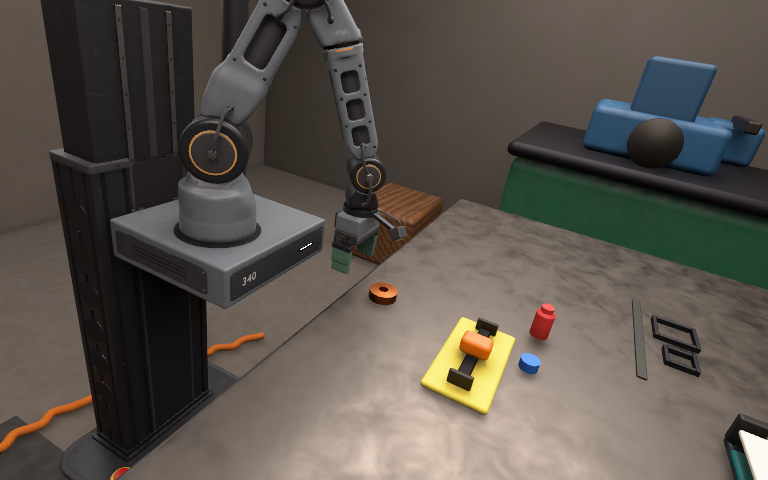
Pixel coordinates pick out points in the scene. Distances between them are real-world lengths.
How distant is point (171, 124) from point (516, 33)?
2.55m

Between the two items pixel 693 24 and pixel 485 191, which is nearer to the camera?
pixel 693 24

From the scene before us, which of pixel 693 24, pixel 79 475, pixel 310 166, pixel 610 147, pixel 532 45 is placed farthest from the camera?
pixel 310 166

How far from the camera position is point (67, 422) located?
141.4 centimetres

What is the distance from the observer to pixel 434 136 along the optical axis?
3274 mm

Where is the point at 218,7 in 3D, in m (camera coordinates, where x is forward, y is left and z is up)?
(3.108, 1.162, 1.632)

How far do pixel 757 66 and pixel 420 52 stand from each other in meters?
1.93

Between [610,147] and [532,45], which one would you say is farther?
[532,45]

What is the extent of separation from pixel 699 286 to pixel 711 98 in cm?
186.2

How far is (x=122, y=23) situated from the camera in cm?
74.5

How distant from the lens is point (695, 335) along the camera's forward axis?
36.99 inches

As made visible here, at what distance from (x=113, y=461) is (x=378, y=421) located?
2.701ft

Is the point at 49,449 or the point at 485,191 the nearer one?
the point at 49,449

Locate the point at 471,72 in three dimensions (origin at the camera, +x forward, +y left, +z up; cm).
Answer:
(301.3, -59.5, 114.0)

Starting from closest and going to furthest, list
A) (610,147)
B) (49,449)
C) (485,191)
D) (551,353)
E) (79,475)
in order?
1. (551,353)
2. (79,475)
3. (49,449)
4. (610,147)
5. (485,191)

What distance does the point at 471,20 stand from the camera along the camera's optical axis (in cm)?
290.8

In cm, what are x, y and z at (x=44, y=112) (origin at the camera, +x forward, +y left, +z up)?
(234.7, 179.9, 67.6)

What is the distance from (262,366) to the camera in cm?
68.3

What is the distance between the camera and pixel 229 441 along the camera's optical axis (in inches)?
21.92

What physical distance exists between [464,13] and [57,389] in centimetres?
294.6

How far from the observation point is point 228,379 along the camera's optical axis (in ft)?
4.42

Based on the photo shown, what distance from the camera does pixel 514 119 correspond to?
298.7cm

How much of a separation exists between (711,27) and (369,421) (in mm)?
2881
